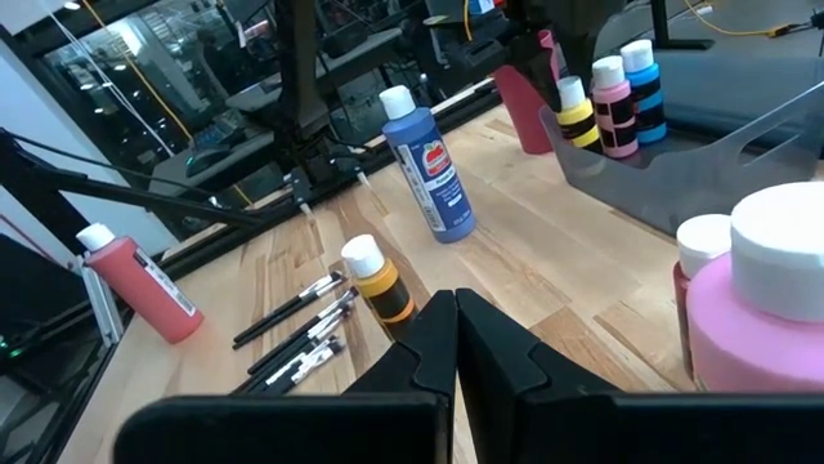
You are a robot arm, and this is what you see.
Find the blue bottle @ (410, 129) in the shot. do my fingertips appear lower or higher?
lower
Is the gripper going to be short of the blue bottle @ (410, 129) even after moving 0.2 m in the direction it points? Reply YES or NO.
YES
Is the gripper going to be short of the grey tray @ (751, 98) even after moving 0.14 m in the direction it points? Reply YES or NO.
YES
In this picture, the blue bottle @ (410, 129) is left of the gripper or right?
left
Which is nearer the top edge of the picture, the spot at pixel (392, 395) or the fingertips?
the fingertips
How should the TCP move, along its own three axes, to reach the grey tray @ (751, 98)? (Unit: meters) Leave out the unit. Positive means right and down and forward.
[0.282, -0.039, 0.292]
